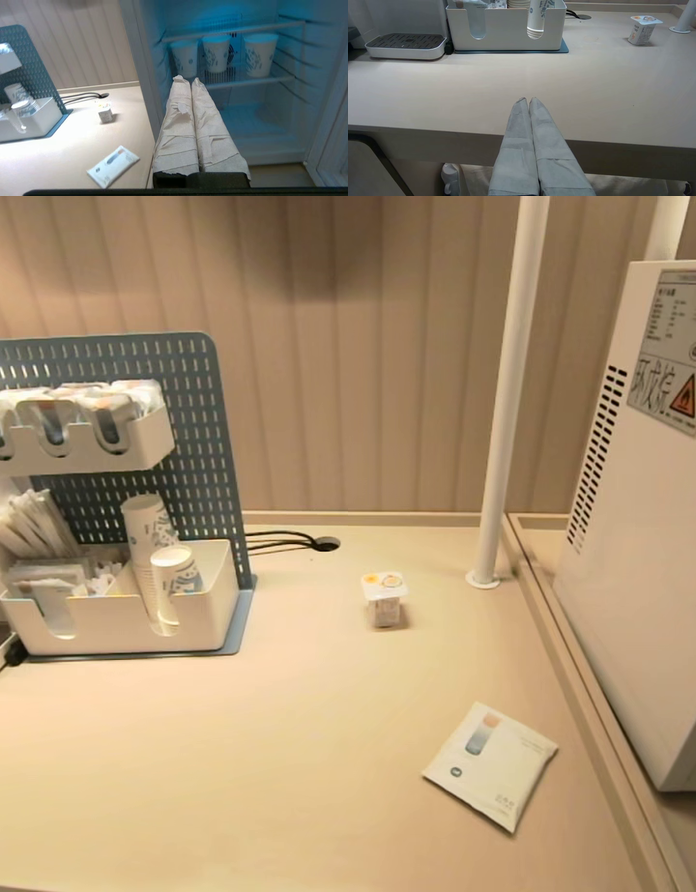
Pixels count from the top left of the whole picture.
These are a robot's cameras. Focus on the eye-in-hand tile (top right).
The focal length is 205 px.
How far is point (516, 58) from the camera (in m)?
0.52
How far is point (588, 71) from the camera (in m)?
0.47
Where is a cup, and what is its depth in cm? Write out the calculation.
Position in the image: (643, 30)
Edge pixels: (643, 45), (647, 16)
Apparent size = √((647 - 643)² + (45 - 16)²) = 29 px
Real size ≈ 7.7 cm
Distance from the camera = focal length × real size / apparent size = 205 × 7.7 / 29 = 54.4 cm
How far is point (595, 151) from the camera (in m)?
0.33
